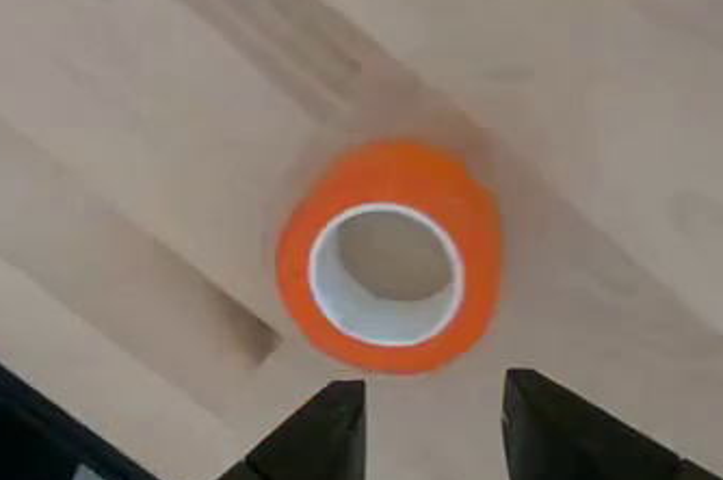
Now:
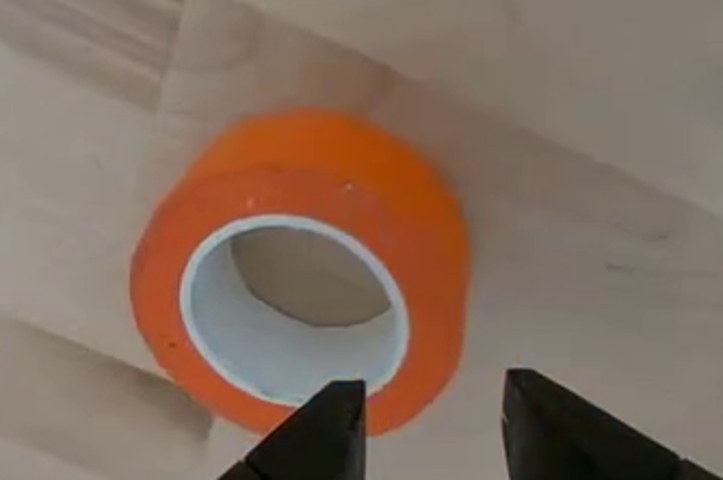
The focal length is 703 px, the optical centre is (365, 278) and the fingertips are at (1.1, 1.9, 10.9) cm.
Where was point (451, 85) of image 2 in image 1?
[524, 155]
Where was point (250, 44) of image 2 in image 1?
[403, 94]
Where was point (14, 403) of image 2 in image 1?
[120, 304]
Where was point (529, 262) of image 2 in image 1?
[541, 284]
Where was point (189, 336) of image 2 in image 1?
[314, 272]
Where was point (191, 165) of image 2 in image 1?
[339, 164]
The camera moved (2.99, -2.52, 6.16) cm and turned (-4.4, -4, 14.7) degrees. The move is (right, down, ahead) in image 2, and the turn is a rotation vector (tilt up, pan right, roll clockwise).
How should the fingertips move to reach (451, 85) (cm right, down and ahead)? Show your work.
Same point in image 1: (524, 155)
Lens distortion: small
With the camera's turn undone = (524, 155) rotated by (4.4, 4, -14.7) degrees = (534, 52)
Disparity in x = 534 − 451 = 83 px
Pixels from centre = 534 − 365 = 169 px
Depth = (focal length × move right − pixels from centre × move ahead) / disparity = (703 × 2.99 − 169 × 6.16) / 83 = (2101.97 − 1041.04) / 83 = 1060.93 / 83 = 12.8 cm
Right of the camera = (x − centre x) × depth / focal length = (451 − 365) × 12.8 / 703 = 1.6 cm
Down from the camera = (y − centre y) × depth / focal length = (85 − 278) × 12.8 / 703 = -3.5 cm
Offset = (right, down, depth) − fingertips = (1.6, -3.5, 12.8) − (1.1, 1.9, 10.9) = (0.5, -5.4, 1.9) cm
Between the fingers? no
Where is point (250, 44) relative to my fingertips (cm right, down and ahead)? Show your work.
Same point in image 1: (403, 94)
Lens distortion: small
With the camera's turn undone = (403, 94) rotated by (4.4, 4, -14.7) degrees = (397, 25)
Disparity in x = 397 − 250 = 147 px
Pixels from centre = 397 − 365 = 32 px
Depth = (focal length × move right − pixels from centre × move ahead) / disparity = (703 × 2.99 − 32 × 6.16) / 147 = (2101.97 − 197.12) / 147 = 1904.85 / 147 = 13.0 cm
Right of the camera = (x − centre x) × depth / focal length = (250 − 365) × 13.0 / 703 = -2.1 cm
Down from the camera = (y − centre y) × depth / focal length = (44 − 278) × 13.0 / 703 = -4.3 cm
Offset = (right, down, depth) − fingertips = (-2.1, -4.3, 13.0) − (1.1, 1.9, 10.9) = (-3.2, -6.2, 2.1) cm
Between the fingers? no
